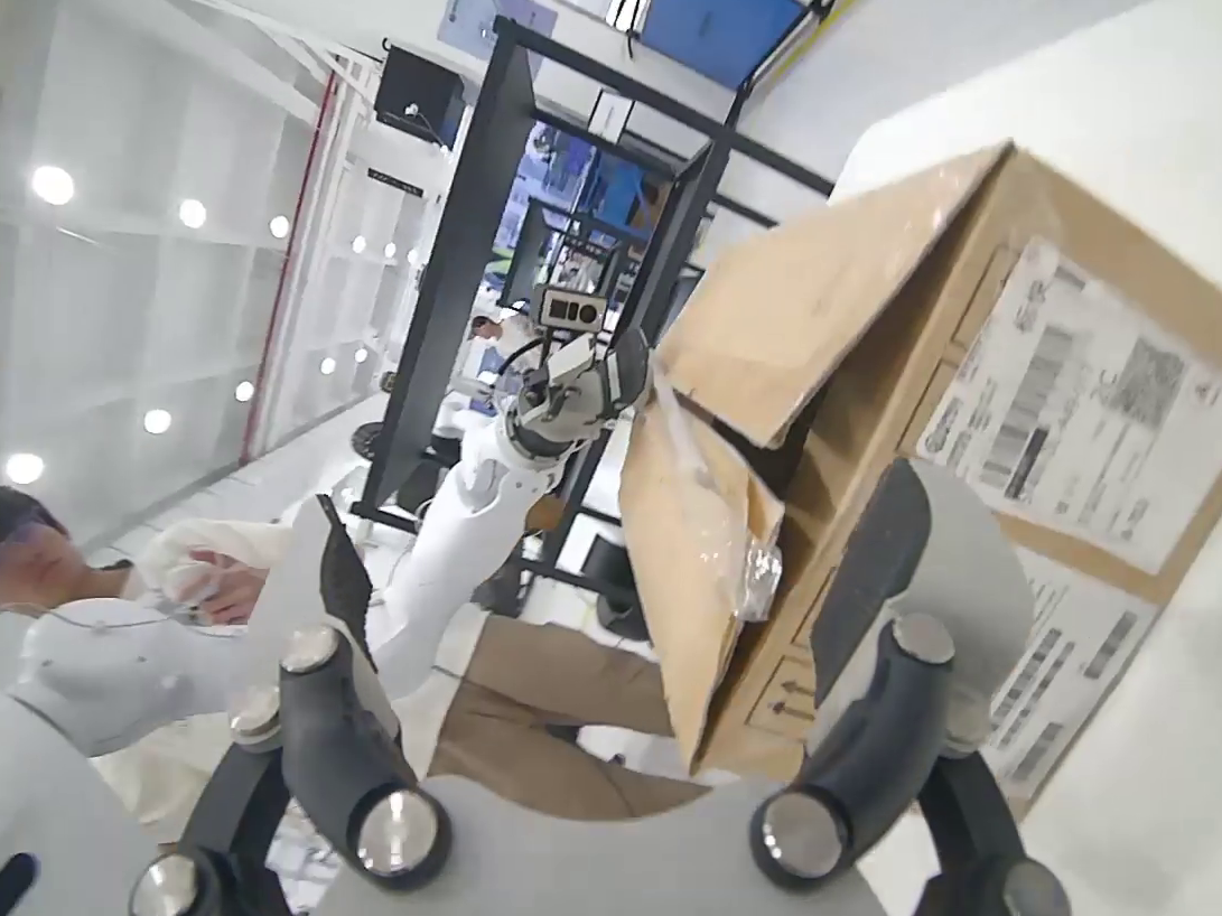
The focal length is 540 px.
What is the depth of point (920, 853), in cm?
27.6
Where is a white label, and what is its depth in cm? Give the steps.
Pixel: (1076, 414)
Edges: (1026, 517), (1147, 319)
Span in the image = √((1147 − 1026)² + (517 − 319)²) = 232 px
Real span ≈ 7.9 cm
Distance from the camera = focal length × real span / span in the image = 540 × 7.9 / 232 = 18.4 cm
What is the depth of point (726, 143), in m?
0.781
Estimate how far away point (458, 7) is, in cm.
331.9
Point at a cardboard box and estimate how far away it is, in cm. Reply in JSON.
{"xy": [972, 316], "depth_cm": 16.7}
